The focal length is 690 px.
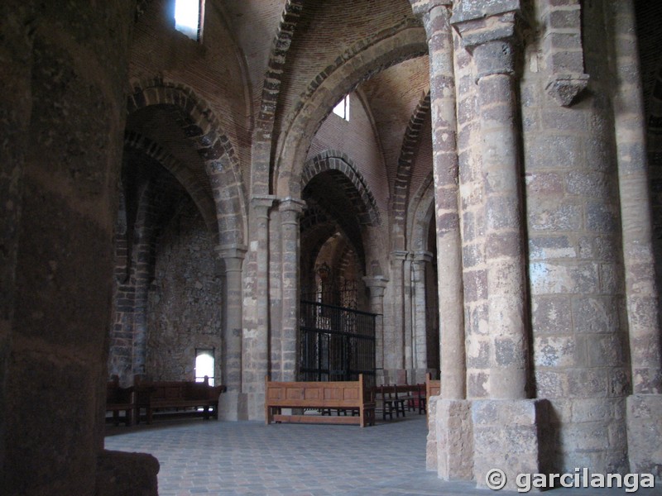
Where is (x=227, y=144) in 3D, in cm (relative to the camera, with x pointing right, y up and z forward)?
(-222, 224, 1480)

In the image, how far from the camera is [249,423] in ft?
44.7

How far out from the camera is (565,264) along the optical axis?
6.15 meters

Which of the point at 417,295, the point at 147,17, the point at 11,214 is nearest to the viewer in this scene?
the point at 11,214

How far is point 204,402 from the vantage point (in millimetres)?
14516

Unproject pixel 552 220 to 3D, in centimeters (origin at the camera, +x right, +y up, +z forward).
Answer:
(201, 25, 623)

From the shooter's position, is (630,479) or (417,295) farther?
(417,295)

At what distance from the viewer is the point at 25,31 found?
1477mm

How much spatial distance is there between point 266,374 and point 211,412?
7.28 ft

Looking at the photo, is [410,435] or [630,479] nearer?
[630,479]

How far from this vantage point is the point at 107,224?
191 centimetres

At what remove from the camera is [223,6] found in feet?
49.3

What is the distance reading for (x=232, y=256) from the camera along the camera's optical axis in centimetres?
1495

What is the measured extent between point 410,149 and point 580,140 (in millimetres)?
13363

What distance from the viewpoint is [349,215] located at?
2180cm

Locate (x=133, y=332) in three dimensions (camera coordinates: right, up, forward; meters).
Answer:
(-5.48, -2.35, 19.06)

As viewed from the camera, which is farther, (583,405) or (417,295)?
(417,295)

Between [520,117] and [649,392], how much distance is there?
108 inches

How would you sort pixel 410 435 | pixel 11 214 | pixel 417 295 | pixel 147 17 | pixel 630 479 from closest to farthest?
pixel 11 214 → pixel 630 479 → pixel 410 435 → pixel 147 17 → pixel 417 295

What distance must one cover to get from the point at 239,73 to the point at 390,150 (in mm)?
6209

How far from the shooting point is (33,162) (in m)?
1.56

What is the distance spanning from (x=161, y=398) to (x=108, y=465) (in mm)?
12874

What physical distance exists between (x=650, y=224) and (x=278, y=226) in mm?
9759
